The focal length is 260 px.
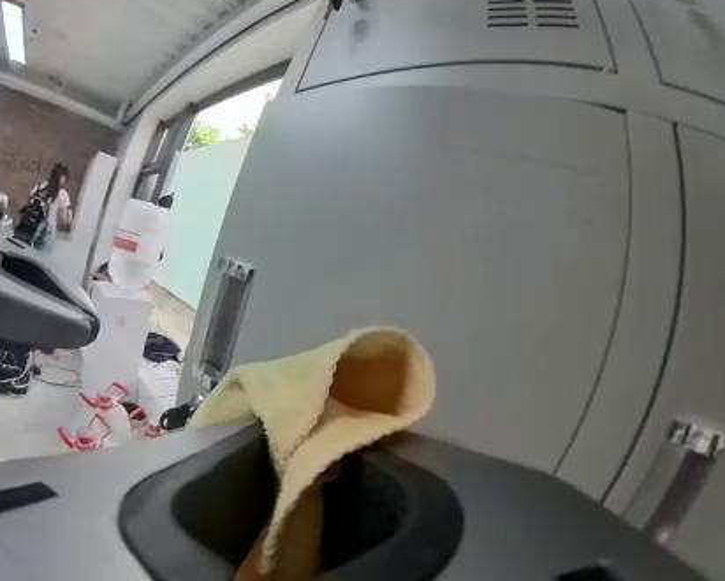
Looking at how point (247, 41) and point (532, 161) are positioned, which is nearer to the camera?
point (532, 161)

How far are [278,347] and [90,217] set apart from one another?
381.6 centimetres

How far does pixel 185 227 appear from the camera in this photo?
5.873ft

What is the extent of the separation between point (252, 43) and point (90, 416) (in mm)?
2287

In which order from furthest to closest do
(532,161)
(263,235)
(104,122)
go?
(104,122) > (263,235) > (532,161)

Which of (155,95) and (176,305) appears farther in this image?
(155,95)

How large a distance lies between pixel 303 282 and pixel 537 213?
136 mm

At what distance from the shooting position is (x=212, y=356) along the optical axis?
0.187 meters

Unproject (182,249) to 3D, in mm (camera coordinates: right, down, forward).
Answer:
(-1419, -331, 1775)

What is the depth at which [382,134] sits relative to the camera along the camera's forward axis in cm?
16.4

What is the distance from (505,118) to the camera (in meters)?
0.133

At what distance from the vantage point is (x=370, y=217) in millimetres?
159

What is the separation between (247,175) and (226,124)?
7.345 feet

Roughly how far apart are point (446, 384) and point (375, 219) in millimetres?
98

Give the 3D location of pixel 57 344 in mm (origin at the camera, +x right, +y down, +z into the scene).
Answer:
(-186, 37, 96)

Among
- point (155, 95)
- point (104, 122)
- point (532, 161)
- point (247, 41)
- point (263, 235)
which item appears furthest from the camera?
point (104, 122)

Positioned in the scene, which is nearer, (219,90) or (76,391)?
(76,391)

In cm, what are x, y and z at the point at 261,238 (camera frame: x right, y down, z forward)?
(-7.4, -3.9, 18.3)

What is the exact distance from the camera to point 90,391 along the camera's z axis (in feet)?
3.185

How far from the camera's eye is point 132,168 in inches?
92.88

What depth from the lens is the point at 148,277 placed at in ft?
3.741

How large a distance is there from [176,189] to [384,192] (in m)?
2.676

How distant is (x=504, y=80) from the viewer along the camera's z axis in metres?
0.136
